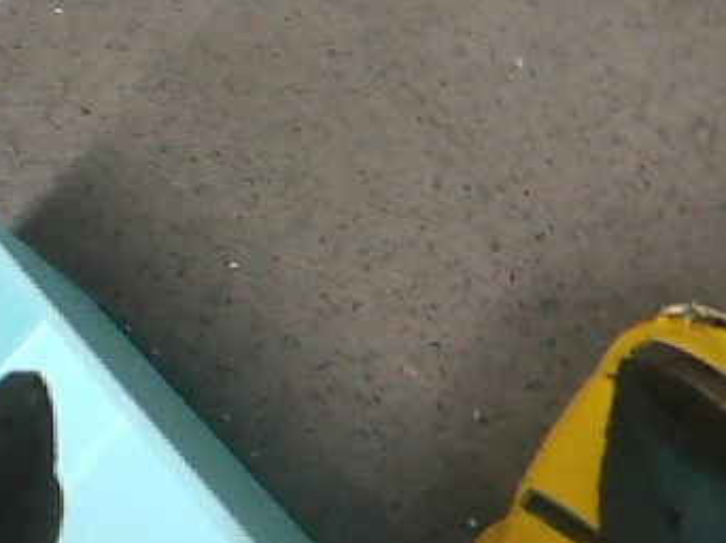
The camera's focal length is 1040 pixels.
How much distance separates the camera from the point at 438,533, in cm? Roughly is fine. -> The point at 438,533 is at a depth of 30 centimeters.
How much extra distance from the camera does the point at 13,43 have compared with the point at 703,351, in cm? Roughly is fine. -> The range offset of the point at 13,43 beyond the point at 703,351 is 21 centimeters.
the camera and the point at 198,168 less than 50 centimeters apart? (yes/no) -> yes
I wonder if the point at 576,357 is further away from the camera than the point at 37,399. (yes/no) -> yes
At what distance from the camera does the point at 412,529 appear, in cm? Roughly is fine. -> The camera is separated from the point at 412,529 by 31 centimeters.
